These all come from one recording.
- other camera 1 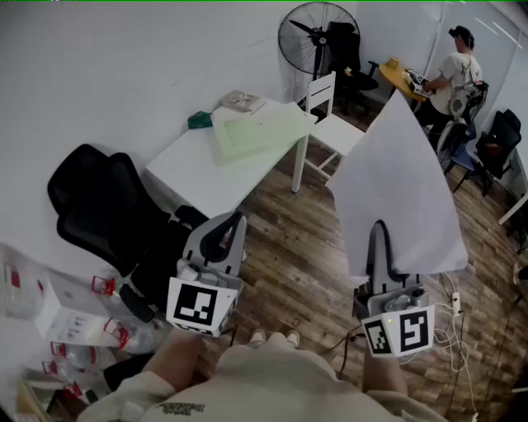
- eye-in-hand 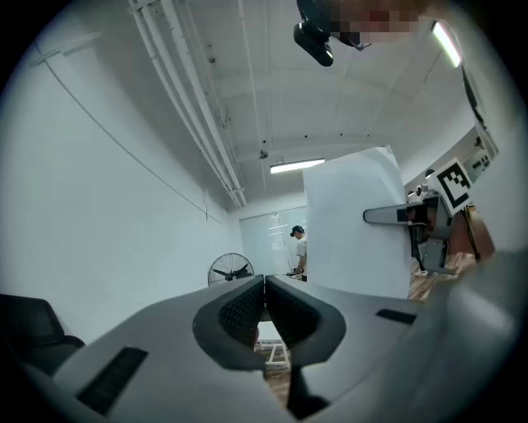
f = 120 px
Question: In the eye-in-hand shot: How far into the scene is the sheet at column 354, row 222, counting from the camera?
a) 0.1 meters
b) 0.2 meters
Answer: b) 0.2 meters

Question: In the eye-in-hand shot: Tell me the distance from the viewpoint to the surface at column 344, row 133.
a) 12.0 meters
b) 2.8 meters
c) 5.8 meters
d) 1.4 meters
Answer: b) 2.8 meters

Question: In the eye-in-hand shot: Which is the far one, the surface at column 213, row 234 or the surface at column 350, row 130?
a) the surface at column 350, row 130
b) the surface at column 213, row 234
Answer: a) the surface at column 350, row 130

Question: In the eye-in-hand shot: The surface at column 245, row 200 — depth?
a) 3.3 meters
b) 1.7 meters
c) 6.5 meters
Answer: a) 3.3 meters

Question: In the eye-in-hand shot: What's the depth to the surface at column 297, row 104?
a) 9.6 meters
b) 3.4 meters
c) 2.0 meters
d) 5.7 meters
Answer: c) 2.0 meters

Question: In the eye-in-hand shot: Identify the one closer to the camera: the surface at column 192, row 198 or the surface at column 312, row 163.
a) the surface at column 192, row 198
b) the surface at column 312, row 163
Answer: a) the surface at column 192, row 198

